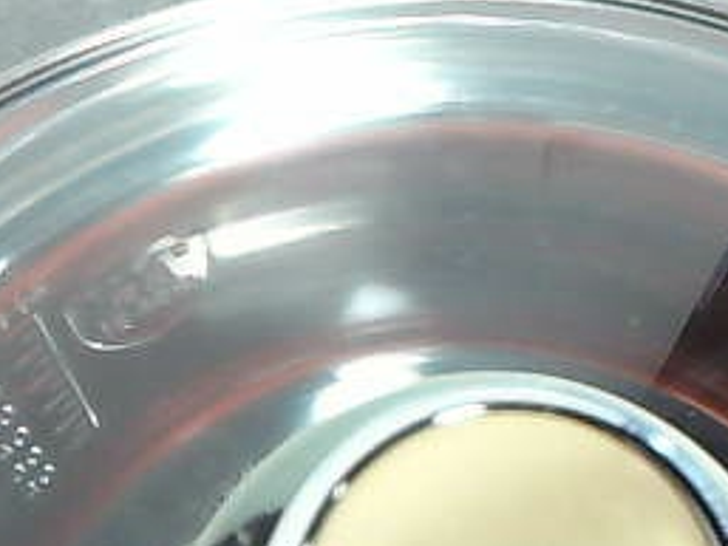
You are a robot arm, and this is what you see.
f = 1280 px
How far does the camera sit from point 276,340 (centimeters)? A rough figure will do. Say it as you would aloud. twenty centimetres
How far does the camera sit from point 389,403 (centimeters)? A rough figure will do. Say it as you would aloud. fourteen centimetres
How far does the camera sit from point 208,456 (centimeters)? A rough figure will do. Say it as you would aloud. nineteen centimetres
